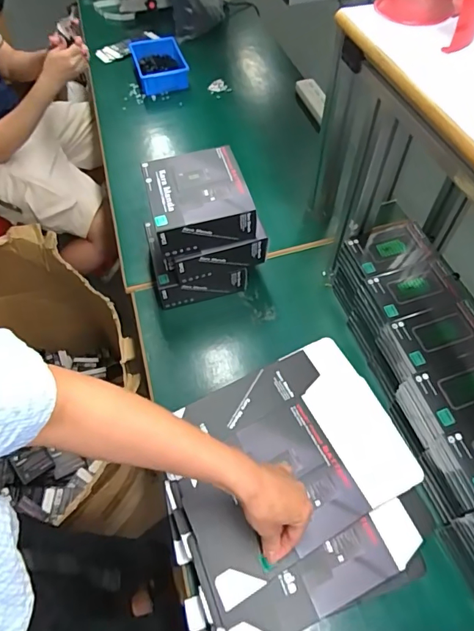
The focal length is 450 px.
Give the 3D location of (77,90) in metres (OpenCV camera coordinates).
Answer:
(-0.609, -0.864, 1.586)

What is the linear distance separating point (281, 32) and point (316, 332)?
947 mm

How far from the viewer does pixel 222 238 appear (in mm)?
685

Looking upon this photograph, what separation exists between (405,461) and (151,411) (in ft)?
1.226

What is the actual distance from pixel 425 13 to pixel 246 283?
0.500 meters

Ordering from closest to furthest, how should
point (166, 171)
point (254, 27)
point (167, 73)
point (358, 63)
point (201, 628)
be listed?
point (358, 63) → point (201, 628) → point (166, 171) → point (167, 73) → point (254, 27)

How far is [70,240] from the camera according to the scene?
1259 mm

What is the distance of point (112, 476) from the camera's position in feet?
2.740

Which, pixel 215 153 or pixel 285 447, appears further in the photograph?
pixel 215 153

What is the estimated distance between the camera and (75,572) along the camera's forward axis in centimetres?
57.8

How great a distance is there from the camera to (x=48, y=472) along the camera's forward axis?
1.154 m

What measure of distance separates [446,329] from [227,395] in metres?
0.322

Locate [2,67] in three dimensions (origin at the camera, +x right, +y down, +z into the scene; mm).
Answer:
(-653, -691, 1142)

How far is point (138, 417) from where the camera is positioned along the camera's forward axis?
1.451 feet

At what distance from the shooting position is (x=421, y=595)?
0.609 meters

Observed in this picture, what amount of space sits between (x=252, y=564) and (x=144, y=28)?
1.434 m

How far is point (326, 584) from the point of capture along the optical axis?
56.0cm

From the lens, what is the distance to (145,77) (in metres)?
1.075

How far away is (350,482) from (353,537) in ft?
0.197

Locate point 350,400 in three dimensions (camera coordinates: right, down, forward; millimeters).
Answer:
(164, 115, 673)

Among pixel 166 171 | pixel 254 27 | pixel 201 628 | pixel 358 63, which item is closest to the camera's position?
pixel 358 63

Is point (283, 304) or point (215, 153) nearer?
point (215, 153)
